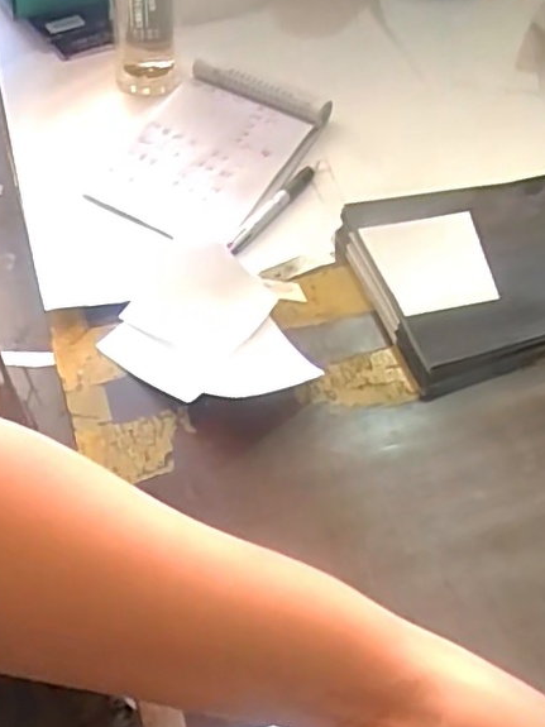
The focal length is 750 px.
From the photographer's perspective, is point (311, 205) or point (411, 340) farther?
point (311, 205)

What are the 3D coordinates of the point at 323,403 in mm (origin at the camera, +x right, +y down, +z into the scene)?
(36, 29, 544)

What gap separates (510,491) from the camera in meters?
0.508

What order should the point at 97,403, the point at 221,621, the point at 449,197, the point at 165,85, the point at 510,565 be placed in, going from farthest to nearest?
the point at 165,85
the point at 449,197
the point at 97,403
the point at 510,565
the point at 221,621

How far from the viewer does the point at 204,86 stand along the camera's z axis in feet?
2.455

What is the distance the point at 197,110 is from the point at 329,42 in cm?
17.5

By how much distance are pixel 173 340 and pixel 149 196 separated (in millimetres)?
169

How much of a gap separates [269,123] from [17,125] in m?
0.255

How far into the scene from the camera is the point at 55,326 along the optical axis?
56.2 centimetres

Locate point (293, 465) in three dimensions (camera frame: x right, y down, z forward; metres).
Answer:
(0.014, 0.069, 0.507)

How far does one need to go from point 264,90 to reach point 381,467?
0.400 metres

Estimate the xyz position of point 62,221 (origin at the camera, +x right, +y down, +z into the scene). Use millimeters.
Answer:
(-185, -124, 643)

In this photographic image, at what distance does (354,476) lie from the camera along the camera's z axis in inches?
19.98

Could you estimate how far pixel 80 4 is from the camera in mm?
848

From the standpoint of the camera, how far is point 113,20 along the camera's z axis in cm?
78.4

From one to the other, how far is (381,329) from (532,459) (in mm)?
146

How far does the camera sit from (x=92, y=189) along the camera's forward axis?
0.666 meters

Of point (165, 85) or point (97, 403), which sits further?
point (165, 85)

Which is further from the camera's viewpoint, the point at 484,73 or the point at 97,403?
the point at 484,73

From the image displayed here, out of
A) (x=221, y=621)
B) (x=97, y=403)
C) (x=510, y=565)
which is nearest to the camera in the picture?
(x=221, y=621)

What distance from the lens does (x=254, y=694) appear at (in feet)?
0.827

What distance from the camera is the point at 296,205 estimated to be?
0.662 metres

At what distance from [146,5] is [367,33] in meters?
0.238
